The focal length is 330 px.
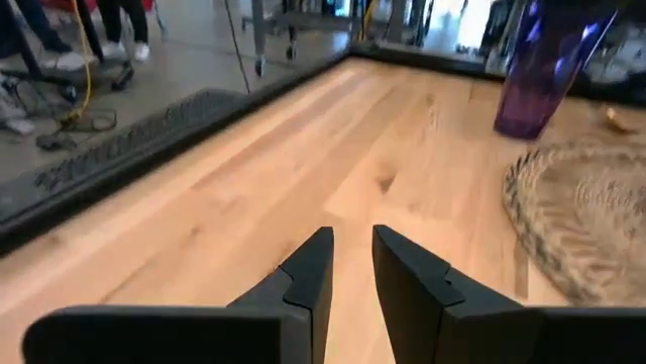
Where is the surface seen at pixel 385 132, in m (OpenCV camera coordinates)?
(0.079, -0.071, 0.440)

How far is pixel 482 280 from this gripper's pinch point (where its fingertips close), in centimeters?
18.3

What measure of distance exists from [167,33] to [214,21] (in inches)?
34.34

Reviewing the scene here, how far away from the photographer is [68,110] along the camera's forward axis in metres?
2.126

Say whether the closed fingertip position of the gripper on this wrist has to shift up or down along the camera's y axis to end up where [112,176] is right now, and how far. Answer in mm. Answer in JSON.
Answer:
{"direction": "up", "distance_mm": 28}

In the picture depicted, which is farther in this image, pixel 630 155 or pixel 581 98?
pixel 581 98

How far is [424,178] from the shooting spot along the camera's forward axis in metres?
0.357

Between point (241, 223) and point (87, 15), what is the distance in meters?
3.123

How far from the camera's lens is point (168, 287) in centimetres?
23.0

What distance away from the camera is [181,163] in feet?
1.181

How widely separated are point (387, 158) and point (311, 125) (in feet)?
0.394

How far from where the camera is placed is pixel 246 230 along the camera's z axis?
281 millimetres

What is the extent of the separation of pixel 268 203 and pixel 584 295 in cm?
26.1

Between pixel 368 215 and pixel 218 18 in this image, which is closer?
pixel 368 215

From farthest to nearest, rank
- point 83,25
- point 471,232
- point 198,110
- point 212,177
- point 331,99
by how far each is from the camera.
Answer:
point 83,25, point 198,110, point 331,99, point 212,177, point 471,232

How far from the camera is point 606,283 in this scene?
0.803ft

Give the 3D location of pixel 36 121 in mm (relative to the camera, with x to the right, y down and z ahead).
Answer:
(-1781, -392, 1994)

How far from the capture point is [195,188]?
1.063 ft

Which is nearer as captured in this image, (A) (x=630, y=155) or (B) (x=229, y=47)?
(A) (x=630, y=155)

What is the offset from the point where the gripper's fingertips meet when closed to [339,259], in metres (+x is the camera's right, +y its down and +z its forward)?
(0.001, 0.039, 0.149)

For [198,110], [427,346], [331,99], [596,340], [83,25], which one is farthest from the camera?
[83,25]

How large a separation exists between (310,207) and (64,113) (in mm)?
2487

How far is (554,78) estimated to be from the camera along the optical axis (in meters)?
0.386

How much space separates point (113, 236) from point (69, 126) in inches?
87.89

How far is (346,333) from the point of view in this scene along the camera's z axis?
0.209 metres

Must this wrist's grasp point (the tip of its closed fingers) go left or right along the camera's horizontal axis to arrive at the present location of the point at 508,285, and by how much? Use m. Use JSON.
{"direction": "right", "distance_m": 0.127}

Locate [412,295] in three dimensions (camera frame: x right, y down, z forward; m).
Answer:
(0.019, 0.024, 0.070)
